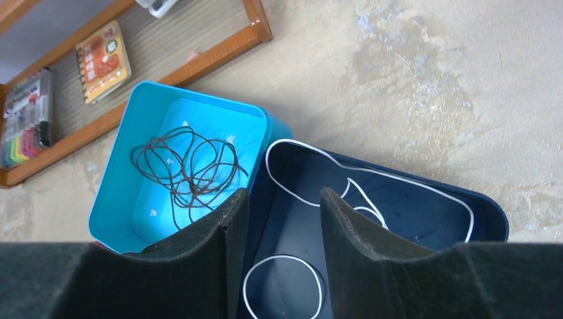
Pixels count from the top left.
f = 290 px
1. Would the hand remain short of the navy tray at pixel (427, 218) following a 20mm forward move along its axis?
Yes.
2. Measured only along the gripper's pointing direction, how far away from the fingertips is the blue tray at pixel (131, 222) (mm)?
90mm.
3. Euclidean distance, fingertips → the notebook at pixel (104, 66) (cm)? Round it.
38cm.
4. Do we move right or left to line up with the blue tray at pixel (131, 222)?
Left.
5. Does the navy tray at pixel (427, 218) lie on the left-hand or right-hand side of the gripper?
Right.
